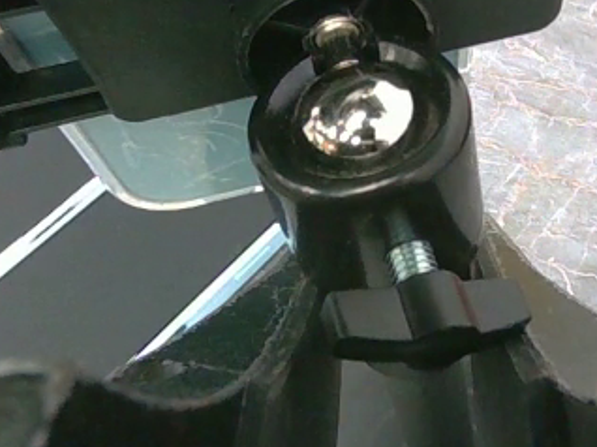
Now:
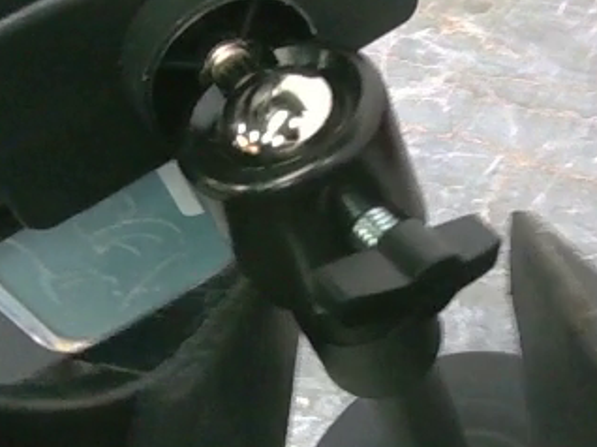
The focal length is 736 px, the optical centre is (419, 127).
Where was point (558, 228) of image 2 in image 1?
[577, 246]
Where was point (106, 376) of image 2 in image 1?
on the gripper
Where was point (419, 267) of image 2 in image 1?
moved
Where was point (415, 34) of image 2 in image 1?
hidden
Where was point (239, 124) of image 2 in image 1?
moved
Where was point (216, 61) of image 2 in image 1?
moved
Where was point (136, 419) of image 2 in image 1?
on the gripper
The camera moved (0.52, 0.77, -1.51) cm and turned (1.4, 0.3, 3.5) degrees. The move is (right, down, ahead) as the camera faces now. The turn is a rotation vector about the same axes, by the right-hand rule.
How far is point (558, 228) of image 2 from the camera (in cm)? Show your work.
Match in image 1: (577, 246)
Lens distortion: small
With the camera's turn undone = (577, 246) rotated by (-1.4, -0.3, -3.5) degrees = (581, 255)
Shift in y = 255 - 228 = 27 px
Pixels from centre = 255 - 127 = 128 px
Depth = (focal length * move down - pixels from centre * move ahead) / shift = (736 * 0.77 - 128 * (-1.51)) / 27 = (566.72 - (-193.28)) / 27 = 760 / 27 = 28.1 cm
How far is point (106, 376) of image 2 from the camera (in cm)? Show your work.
Match in image 1: it moves with the camera, so can't triangulate
Depth ≈ 7.1 cm
